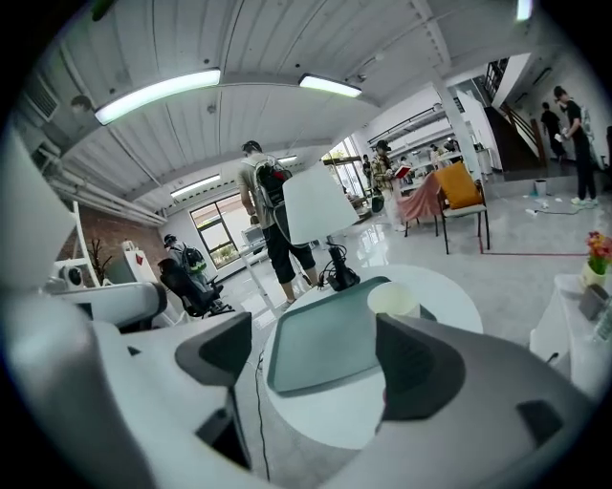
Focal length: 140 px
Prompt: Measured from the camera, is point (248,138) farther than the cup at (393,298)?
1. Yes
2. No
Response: 1

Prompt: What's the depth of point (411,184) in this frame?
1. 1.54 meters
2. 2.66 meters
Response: 2

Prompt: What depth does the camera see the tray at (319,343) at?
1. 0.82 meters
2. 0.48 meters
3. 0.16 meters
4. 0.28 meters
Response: 4

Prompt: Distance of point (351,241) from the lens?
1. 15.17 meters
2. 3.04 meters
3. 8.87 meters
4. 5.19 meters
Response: 2

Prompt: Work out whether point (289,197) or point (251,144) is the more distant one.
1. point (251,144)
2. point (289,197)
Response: 1

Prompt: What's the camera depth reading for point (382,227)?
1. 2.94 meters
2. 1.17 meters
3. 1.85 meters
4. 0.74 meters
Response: 1

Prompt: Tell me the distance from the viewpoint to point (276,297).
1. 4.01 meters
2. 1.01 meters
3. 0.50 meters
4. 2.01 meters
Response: 4

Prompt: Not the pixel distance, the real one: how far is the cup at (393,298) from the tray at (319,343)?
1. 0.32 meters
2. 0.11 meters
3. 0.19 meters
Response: 3

